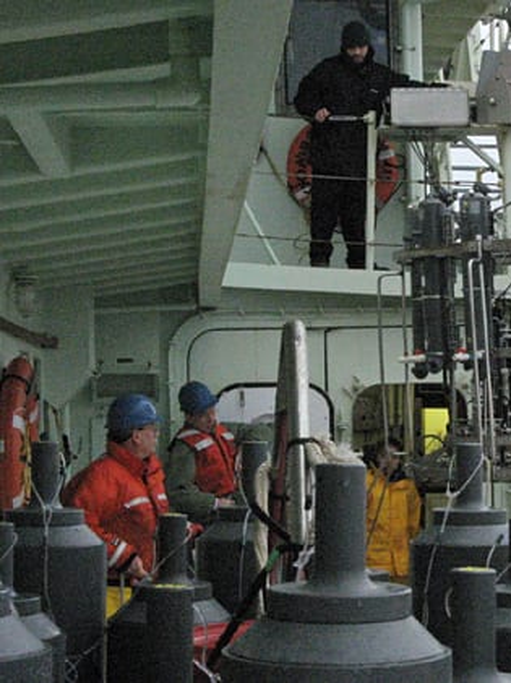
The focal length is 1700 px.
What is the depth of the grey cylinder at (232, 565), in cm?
561.3
